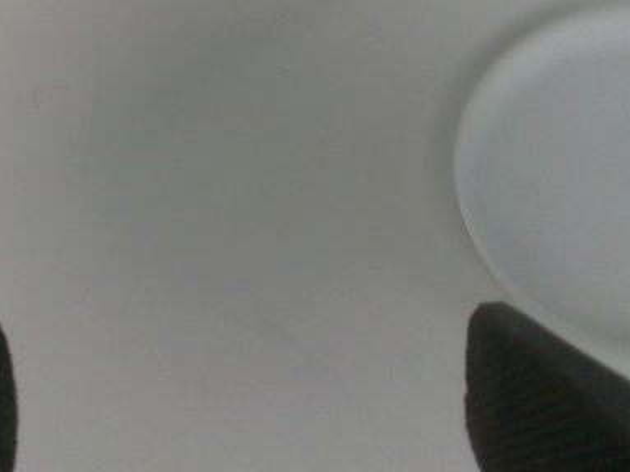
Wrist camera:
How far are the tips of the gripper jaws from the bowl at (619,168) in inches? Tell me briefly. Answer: About 13.1 inches straight-line.
